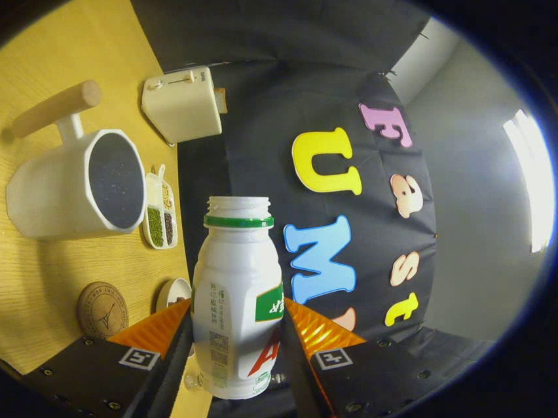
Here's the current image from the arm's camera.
Prompt: how far away is point (207, 360) from the coaster at pixel (102, 309)
A: 35 cm
B: 16 cm
C: 8 cm
D: 4 cm
Response: B

Prompt: how far away is the open bottle at pixel (237, 300) from point (295, 114)
A: 96 cm
B: 219 cm
C: 145 cm
D: 333 cm
Response: A

Prompt: how far away is point (75, 177) from point (345, 107)
A: 236 cm
B: 54 cm
C: 496 cm
D: 112 cm
Response: D

Prompt: how far away is point (402, 229) from point (112, 314)
A: 154 cm
B: 108 cm
Response: B

Prompt: So how far away from us is the open bottle at pixel (237, 300) in this picture?
A: 9 cm
B: 85 cm
C: 20 cm
D: 41 cm
Response: A

